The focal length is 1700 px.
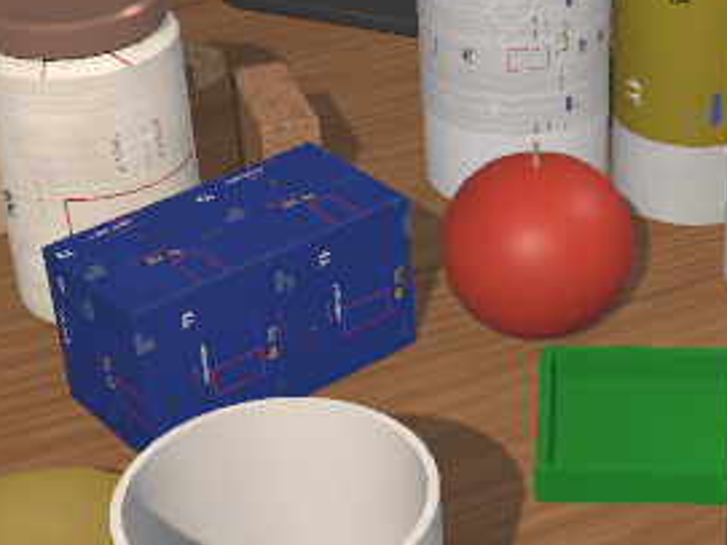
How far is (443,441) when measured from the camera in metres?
0.642

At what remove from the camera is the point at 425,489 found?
47.4 centimetres

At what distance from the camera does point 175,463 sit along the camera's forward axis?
49.1 centimetres

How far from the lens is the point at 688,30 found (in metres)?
0.715

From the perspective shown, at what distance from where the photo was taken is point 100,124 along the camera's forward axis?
666mm
